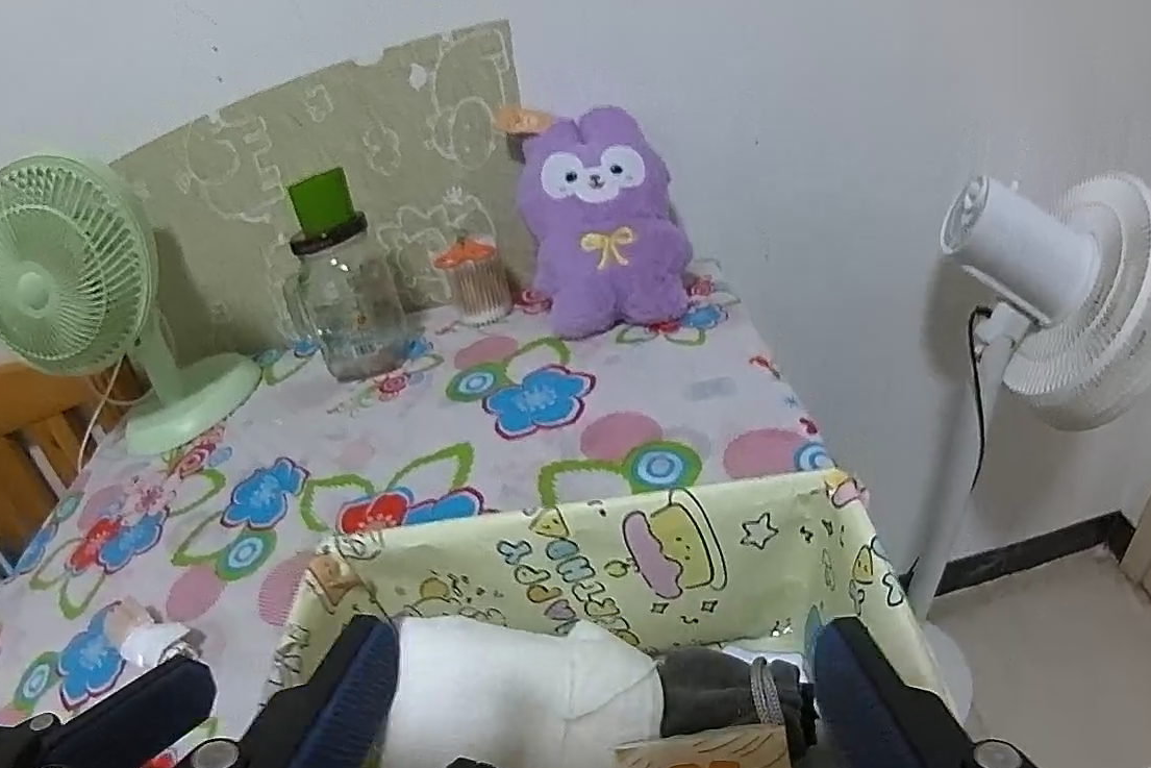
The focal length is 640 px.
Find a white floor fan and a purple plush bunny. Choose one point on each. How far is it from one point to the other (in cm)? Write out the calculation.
White floor fan: at (1092, 279), depth ~ 47.1 cm
Purple plush bunny: at (595, 204), depth ~ 50.5 cm
Offset in the image plane ~ 48.0 cm
Depth offset = 50.5 - 47.1 = 3.4 cm
Total distance = sqrt(offset in the image plane**2 + depth offset**2) = sqrt(48.0**2 + 3.4**2) = 48.1 cm
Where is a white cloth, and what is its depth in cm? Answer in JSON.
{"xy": [543, 708], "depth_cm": 18.6}
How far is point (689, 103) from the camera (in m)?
0.560
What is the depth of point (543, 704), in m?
0.186
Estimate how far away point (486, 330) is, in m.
0.580
